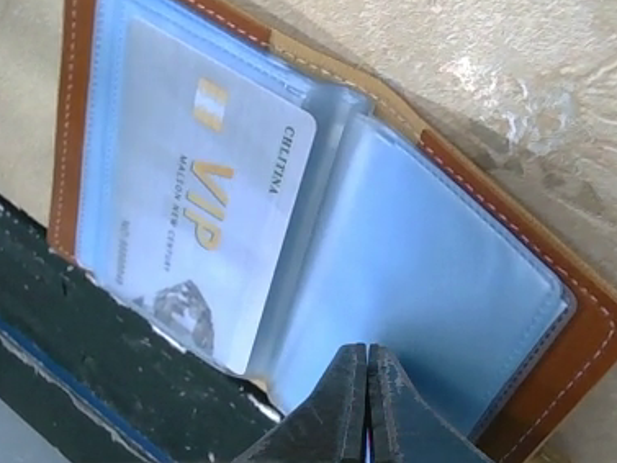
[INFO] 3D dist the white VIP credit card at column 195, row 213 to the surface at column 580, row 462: 11.4 cm.
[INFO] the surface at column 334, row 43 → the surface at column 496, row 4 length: 3.8 cm.
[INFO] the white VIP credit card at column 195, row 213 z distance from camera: 17.0 cm.
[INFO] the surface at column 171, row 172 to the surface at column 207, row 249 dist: 2.2 cm.
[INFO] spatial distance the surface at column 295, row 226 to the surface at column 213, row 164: 2.5 cm.
